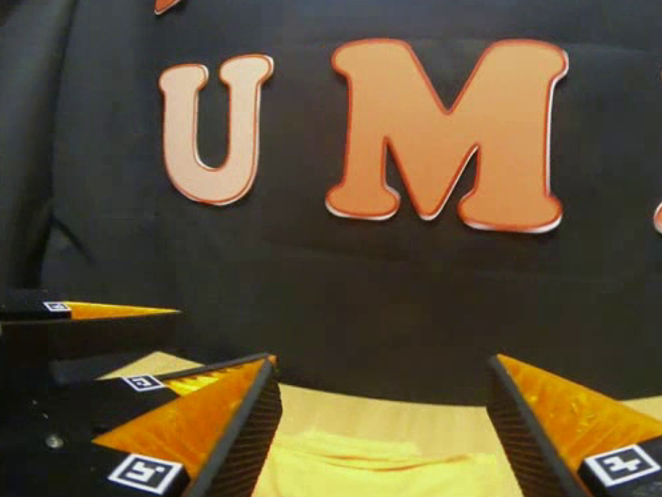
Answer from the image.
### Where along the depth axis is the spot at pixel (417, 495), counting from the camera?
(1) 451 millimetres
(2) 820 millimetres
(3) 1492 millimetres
1

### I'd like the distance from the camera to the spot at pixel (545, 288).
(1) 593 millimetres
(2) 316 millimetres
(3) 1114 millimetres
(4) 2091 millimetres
1

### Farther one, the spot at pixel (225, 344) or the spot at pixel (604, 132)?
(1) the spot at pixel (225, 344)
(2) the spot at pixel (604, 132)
1

